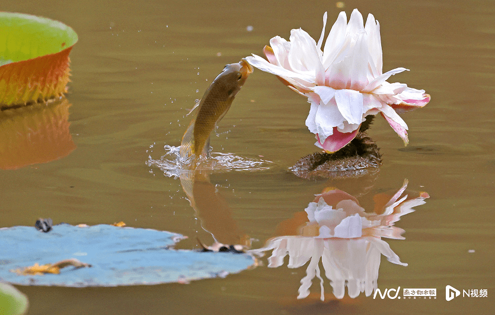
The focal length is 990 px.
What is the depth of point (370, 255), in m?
1.20
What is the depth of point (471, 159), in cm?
156.4
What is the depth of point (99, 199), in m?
1.37
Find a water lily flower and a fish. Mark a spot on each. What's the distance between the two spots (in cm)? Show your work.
Water lily flower: at (340, 78), depth ≈ 140.8 cm
Fish: at (213, 109), depth ≈ 151.6 cm
Offset in the image plane ≈ 18.8 cm
Depth offset = 151.6 − 140.8 = 10.8 cm
Straight-line distance = √(offset in the image plane² + depth offset²) = √(18.8² + 10.8²) = 21.7 cm
